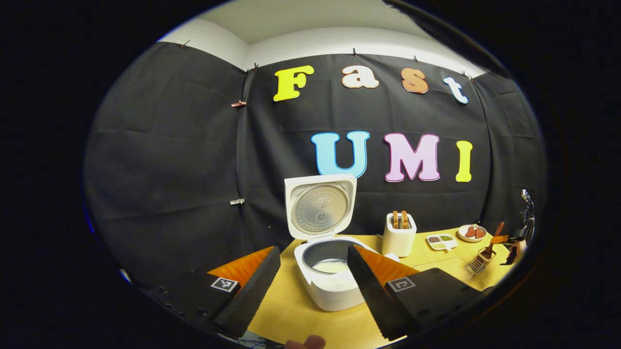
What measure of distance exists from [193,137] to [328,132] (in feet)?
2.48

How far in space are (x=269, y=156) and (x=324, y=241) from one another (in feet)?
2.16

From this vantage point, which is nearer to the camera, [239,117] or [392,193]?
[392,193]

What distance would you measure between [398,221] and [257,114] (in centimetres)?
107.1

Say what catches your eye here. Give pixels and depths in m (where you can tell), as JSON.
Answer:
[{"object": "small divided dish", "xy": [442, 242]}, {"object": "wire chopstick holder", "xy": [481, 259]}, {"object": "yellow counter", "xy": [296, 310]}, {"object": "plate", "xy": [472, 232]}, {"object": "wooden spoon", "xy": [495, 235]}, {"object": "white toaster", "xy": [399, 235], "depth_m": 0.494}]

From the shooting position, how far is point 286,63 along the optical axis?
0.88 meters

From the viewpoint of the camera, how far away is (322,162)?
33.92 inches

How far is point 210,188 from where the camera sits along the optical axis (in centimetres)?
73.9

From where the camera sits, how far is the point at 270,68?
0.91m

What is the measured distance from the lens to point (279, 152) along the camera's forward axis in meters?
0.91

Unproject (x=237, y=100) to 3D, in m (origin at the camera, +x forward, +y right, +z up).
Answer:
(0.913, -0.530, 0.626)

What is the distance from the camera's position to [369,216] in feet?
2.65

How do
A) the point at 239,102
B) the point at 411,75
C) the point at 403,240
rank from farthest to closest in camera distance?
the point at 239,102, the point at 411,75, the point at 403,240

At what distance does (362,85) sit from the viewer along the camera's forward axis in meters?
0.77

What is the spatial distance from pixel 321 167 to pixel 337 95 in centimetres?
51.1

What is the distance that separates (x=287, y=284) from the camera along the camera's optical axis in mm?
409

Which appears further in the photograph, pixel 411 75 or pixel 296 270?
pixel 411 75

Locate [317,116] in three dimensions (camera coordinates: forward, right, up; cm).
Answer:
(85.3, 3.5, 40.4)
